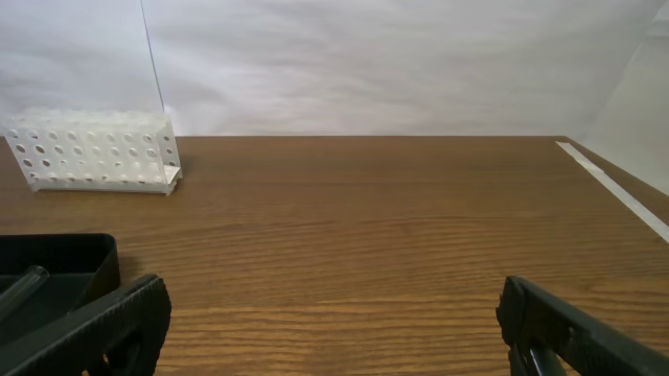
- Forward gap along the tool axis between gripper tips and the black tray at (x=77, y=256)? Reply in plain English.
- Close to 14.3 centimetres.
- How close are the fingertips to the white rack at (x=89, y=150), distance-wise? Reply in plain English.
- Distance is 44.4 centimetres.
- left/right distance from the fingertips to the black tray
Reply in plain English.
- 24.6 centimetres to the left.
